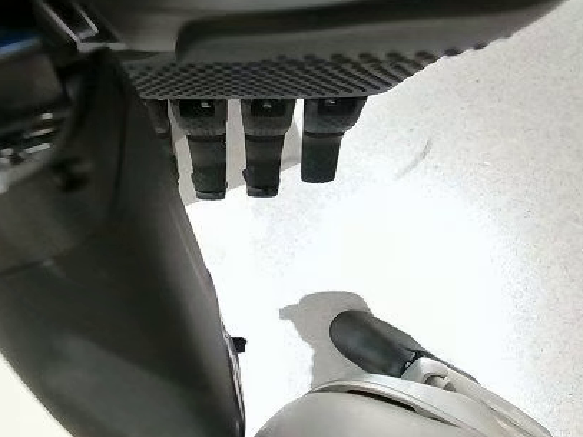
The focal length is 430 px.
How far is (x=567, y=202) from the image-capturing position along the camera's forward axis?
0.628 m

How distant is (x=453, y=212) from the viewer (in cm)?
64.8

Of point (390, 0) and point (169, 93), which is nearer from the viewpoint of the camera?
point (390, 0)

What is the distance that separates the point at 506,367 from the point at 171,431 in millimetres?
614

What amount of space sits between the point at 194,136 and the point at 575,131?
0.646 metres

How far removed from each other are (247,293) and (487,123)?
1.369ft

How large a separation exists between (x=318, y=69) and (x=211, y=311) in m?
0.045

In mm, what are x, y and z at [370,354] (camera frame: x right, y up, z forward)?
(101, -179, 574)

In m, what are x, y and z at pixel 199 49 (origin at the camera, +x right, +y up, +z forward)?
(-0.014, 0.025, 0.065)

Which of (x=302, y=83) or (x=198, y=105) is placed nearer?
(x=302, y=83)

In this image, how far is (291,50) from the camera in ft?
0.225

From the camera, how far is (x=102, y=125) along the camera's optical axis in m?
0.049

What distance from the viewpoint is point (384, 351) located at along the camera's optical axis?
1.859 ft

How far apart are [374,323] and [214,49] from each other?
57.8 cm

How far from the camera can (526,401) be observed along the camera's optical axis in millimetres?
575

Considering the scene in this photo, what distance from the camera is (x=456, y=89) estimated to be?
0.698 metres

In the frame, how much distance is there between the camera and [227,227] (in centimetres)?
71.6

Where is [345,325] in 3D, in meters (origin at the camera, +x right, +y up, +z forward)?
(0.073, -0.150, 0.608)

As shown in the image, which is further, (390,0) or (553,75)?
(553,75)

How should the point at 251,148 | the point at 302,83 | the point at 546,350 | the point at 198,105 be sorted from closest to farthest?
the point at 302,83 < the point at 198,105 < the point at 251,148 < the point at 546,350

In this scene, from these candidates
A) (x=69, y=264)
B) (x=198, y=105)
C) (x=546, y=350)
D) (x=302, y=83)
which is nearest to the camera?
(x=69, y=264)

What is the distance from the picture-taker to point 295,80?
87 millimetres

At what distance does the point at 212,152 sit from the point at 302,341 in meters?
0.519
